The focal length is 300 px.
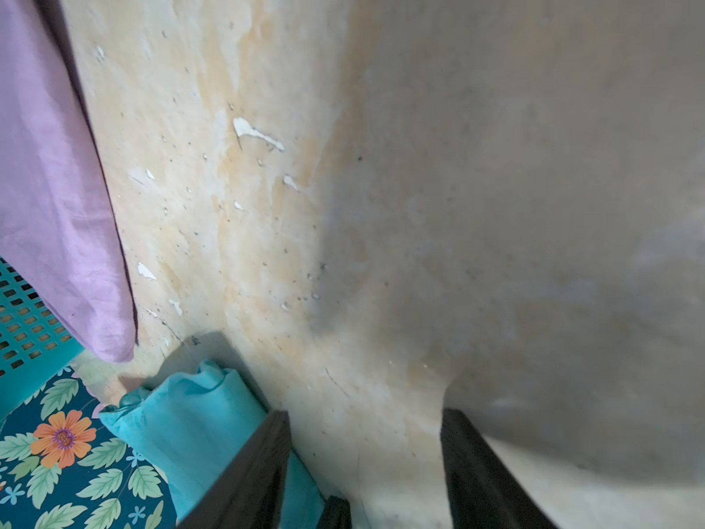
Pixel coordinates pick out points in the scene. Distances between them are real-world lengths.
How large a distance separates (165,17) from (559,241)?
0.400 ft

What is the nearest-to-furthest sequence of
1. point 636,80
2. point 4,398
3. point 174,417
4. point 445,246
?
point 636,80, point 445,246, point 174,417, point 4,398

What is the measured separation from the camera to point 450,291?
7.8 cm

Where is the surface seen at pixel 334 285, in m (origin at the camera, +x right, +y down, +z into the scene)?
(-0.006, 0.006, 0.099)

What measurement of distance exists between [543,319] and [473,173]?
1.40 inches

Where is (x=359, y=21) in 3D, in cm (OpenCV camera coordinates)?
(0.1, -4.8, 6.3)

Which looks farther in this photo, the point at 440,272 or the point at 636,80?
the point at 440,272

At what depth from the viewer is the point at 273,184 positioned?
0.09 meters

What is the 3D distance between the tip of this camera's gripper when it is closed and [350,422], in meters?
0.04

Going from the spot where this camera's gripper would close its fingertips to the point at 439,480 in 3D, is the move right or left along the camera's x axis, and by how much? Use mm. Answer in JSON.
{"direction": "right", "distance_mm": 30}

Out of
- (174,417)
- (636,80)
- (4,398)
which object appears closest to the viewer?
(636,80)

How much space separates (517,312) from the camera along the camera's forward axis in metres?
0.07

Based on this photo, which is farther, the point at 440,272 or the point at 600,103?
the point at 440,272

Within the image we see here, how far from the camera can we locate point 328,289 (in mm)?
101

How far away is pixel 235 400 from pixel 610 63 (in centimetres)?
17.9

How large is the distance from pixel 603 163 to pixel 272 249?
9.3cm

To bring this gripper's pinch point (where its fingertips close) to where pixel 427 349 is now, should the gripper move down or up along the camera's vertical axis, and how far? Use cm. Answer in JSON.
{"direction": "up", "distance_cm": 2.6}

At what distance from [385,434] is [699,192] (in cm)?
11.1

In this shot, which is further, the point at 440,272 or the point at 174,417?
the point at 174,417

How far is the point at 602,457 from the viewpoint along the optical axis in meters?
0.08

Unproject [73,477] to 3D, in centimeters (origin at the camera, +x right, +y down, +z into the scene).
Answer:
(-56.6, 40.2, 59.5)

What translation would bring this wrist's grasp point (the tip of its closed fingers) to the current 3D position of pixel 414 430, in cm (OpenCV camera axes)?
(1.9, 0.7, 1.4)

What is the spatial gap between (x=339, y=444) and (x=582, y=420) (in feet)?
0.34

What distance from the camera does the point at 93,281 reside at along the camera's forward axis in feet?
0.57

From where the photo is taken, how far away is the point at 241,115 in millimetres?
89

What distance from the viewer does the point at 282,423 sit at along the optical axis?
0.09 m

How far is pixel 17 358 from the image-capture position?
0.29 metres
